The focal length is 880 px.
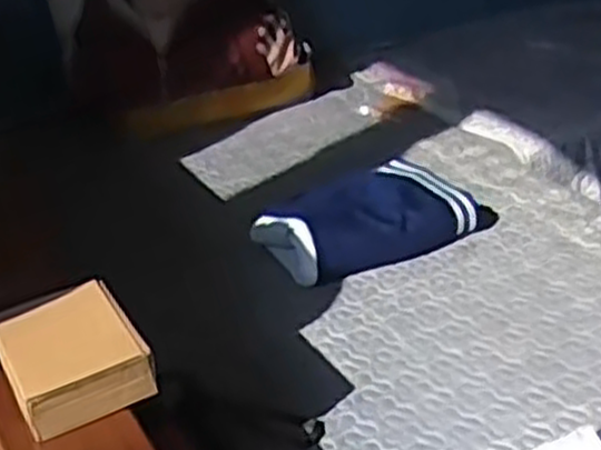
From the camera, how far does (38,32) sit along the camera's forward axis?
135.8cm

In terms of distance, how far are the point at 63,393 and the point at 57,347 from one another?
0.150 ft

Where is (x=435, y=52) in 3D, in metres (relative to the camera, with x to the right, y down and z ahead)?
(0.277, -0.353, 1.790)

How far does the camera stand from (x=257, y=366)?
94.6 centimetres

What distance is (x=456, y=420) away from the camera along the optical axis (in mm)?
871

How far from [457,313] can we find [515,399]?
0.524 ft

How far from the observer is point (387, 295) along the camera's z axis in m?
1.055

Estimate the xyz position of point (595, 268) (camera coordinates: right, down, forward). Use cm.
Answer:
(36.6, 5.4, 106.9)

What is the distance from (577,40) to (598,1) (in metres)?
0.128

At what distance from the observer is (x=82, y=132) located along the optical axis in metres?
1.429

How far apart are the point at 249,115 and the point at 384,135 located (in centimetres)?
24.1

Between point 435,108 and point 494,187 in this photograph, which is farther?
point 435,108

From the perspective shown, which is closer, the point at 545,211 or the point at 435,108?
the point at 545,211

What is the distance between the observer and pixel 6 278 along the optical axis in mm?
778

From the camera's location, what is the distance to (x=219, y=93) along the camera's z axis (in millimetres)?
1468

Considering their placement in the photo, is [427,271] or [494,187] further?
[494,187]

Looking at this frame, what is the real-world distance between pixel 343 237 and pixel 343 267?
0.038 m

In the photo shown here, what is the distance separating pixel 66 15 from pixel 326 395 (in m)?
0.762

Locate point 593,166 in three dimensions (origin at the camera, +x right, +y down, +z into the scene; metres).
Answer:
(0.487, -0.098, 1.434)

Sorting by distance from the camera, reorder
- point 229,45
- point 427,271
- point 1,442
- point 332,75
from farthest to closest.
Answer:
point 332,75, point 229,45, point 427,271, point 1,442

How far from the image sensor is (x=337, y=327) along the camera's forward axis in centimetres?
101.0

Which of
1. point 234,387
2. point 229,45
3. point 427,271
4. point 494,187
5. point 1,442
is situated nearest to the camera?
point 1,442

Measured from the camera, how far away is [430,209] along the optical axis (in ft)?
3.666
